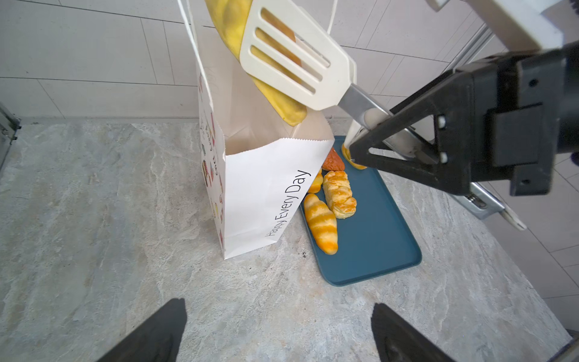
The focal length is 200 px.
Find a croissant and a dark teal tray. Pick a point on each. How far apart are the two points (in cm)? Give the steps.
Croissant: pixel (320, 219), depth ≈ 43.7 cm
Dark teal tray: pixel (378, 249), depth ≈ 47.1 cm
Difference in the image plane ≈ 15.9 cm
Depth difference = 47.1 − 43.7 = 3.4 cm
Straight-line distance = √(difference in the image plane² + depth difference²) = √(15.9² + 3.4²) = 16.3 cm
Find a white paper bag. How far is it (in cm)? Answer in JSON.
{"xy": [264, 157], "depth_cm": 18.6}
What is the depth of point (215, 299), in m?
0.348
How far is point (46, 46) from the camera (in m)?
0.371
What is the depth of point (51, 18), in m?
0.347
